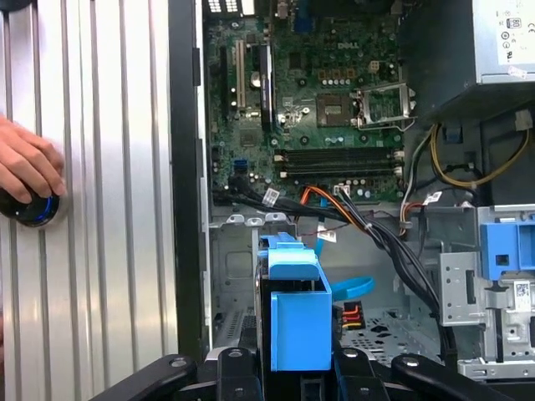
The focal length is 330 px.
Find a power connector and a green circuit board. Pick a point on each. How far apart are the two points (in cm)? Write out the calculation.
Power connector: pixel (524, 120), depth: about 34.1 cm
Green circuit board: pixel (322, 67), depth: about 42.4 cm
Offset across the image: about 21.6 cm
Depth offset = 42.4 - 34.1 = 8.3 cm
Total distance = sqrt(offset across the image^2 + depth offset^2) = sqrt(21.6^2 + 8.3^2) = 23.1 cm
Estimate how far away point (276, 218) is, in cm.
27.8
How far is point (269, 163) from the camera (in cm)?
42.1
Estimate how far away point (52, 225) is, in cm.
43.7
